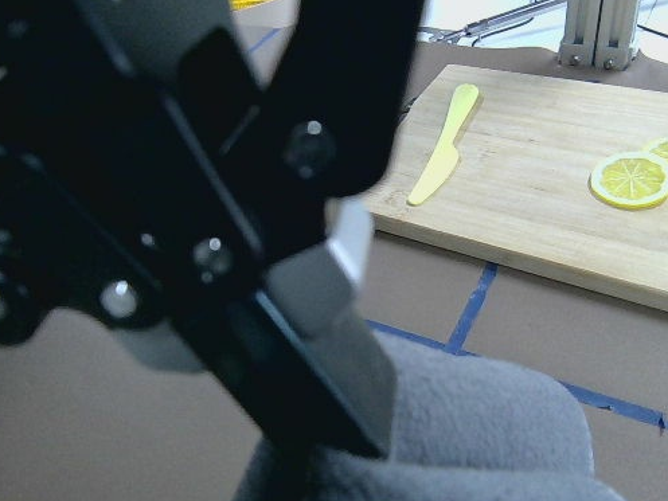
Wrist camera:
[request] The point at (x=176, y=406) vs the point at (x=49, y=7), which is nearer the lens?
A. the point at (x=49, y=7) B. the point at (x=176, y=406)
[reply] A. the point at (x=49, y=7)
[request] The point at (x=437, y=408) vs the point at (x=554, y=194), which is nearer the lens?
A. the point at (x=554, y=194) B. the point at (x=437, y=408)
[reply] B. the point at (x=437, y=408)
[request] The point at (x=469, y=204) vs the point at (x=343, y=259), which is nearer the lens?
A. the point at (x=469, y=204) B. the point at (x=343, y=259)
[reply] B. the point at (x=343, y=259)
[request] I want to know how far the point at (x=292, y=484) is from the camera.
A. 4 inches B. 3 inches
[reply] A. 4 inches
[request] Measure the straight-line distance from the point at (x=292, y=484) to the point at (x=49, y=7).
A. 9 inches B. 5 inches C. 3 inches
[reply] C. 3 inches
